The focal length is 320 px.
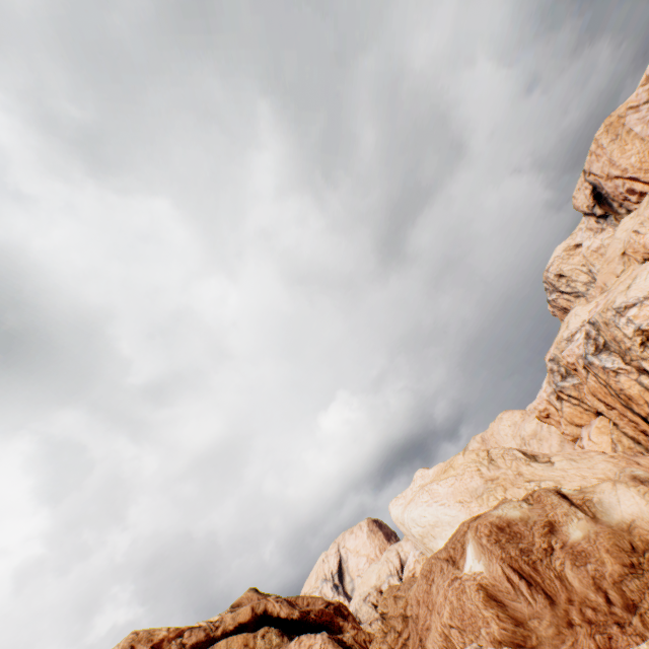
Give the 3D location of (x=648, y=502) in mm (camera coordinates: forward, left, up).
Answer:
(19531, -19501, -10712)

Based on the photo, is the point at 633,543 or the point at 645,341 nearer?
the point at 633,543

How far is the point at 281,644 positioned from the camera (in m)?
26.7

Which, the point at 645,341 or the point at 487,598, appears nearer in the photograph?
the point at 487,598

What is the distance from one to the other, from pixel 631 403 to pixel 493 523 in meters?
27.2

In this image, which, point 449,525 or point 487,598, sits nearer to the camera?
point 487,598

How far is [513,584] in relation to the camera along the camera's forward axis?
1747 cm

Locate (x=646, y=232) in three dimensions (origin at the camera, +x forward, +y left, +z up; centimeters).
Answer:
(4328, -4294, 1224)

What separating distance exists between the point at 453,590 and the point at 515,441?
5741 cm

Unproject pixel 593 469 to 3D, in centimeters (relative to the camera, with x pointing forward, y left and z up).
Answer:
(2703, -2243, -1204)

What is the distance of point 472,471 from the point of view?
30703mm

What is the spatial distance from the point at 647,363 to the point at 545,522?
22870mm

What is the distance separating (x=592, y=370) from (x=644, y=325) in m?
8.70

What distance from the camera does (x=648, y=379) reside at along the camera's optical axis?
32281mm

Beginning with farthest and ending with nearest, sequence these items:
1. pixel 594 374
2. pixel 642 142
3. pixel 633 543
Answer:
1. pixel 642 142
2. pixel 594 374
3. pixel 633 543

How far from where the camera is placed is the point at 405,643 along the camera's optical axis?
20719 millimetres

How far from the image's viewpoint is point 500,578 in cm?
1783

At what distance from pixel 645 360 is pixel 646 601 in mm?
24500

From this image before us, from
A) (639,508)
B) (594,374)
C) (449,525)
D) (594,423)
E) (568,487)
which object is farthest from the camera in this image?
(594,423)

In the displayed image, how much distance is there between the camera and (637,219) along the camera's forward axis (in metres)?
47.5

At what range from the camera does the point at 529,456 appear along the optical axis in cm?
3020

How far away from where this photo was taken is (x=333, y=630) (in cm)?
3067

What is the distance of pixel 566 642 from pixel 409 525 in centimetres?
1865
